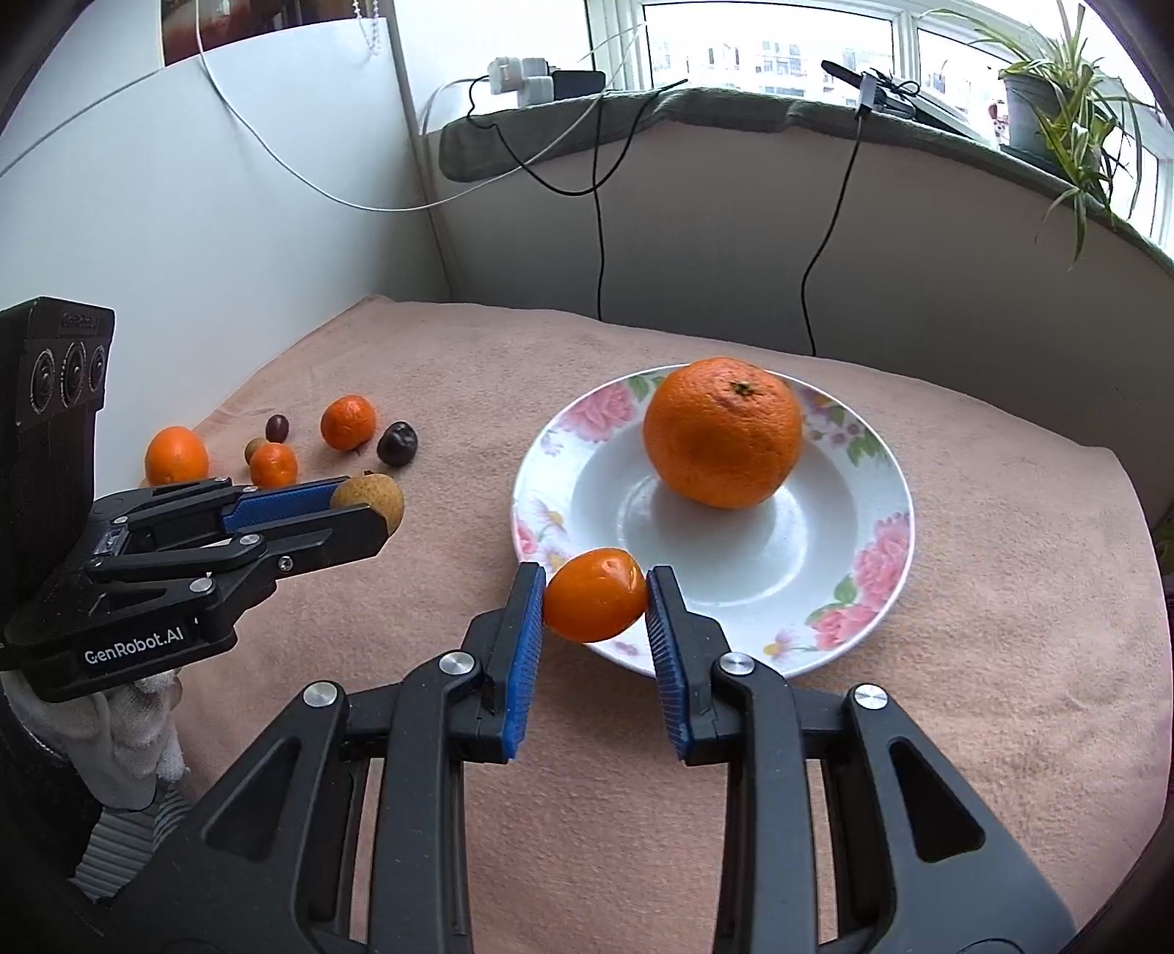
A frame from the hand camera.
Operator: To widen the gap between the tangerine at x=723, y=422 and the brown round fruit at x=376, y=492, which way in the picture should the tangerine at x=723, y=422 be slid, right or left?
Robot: right
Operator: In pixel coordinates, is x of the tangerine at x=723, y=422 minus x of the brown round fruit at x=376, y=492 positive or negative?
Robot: positive
